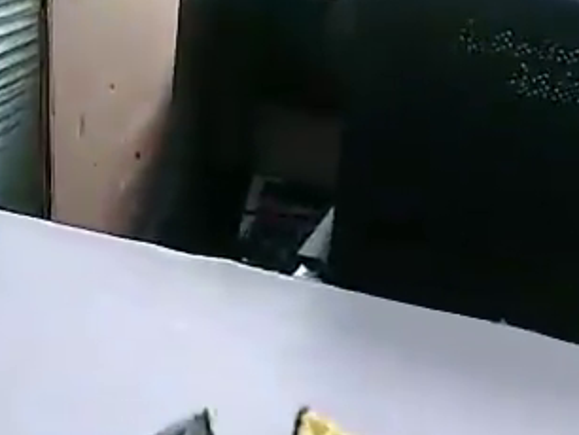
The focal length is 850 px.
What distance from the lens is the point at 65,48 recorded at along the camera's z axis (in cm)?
109.8

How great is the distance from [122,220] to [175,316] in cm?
97.6

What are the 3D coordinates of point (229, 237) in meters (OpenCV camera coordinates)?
(-0.132, 0.044, 1.883)

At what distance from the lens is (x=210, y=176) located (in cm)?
185.0

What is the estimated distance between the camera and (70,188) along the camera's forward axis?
118.5 centimetres

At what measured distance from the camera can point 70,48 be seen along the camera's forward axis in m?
1.114

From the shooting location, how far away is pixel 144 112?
4.623 ft

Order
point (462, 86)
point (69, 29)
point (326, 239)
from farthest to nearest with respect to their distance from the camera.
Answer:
1. point (69, 29)
2. point (326, 239)
3. point (462, 86)

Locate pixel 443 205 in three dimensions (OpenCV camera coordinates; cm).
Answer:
(10.8, -0.8, 60.0)

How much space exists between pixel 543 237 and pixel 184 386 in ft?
0.988

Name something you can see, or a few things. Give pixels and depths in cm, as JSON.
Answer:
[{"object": "tall wooden panel", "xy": [120, 8], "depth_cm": 123.9}]

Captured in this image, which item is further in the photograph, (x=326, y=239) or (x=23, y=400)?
(x=326, y=239)

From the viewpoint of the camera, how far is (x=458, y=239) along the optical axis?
0.612 meters

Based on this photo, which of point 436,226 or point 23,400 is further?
point 436,226

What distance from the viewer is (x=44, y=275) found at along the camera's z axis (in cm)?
46.8

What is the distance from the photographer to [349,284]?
26.40 inches

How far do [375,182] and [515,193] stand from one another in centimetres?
9.7

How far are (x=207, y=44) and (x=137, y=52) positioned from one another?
33.6 centimetres
